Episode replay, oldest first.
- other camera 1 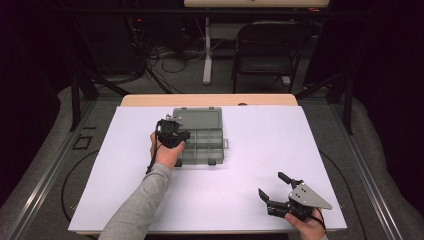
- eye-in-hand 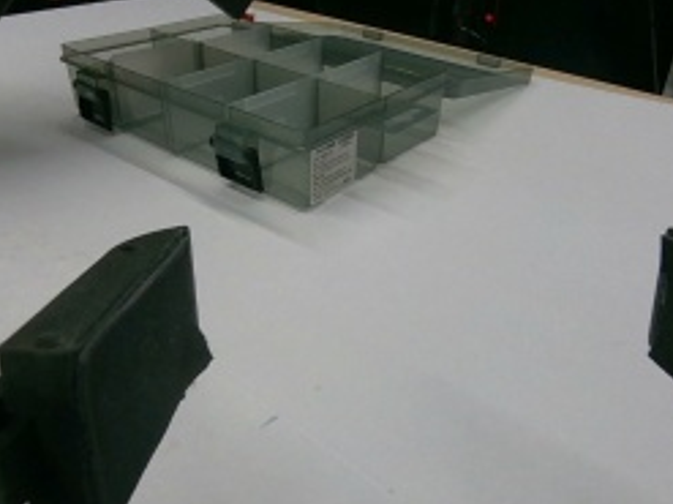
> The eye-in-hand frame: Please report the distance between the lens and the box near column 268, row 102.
~29.7 cm
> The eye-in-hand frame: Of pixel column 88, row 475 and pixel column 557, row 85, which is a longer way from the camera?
pixel column 557, row 85
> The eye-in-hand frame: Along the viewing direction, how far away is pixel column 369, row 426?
~18.0 cm
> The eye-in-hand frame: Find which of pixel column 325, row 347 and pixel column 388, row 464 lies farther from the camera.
pixel column 325, row 347
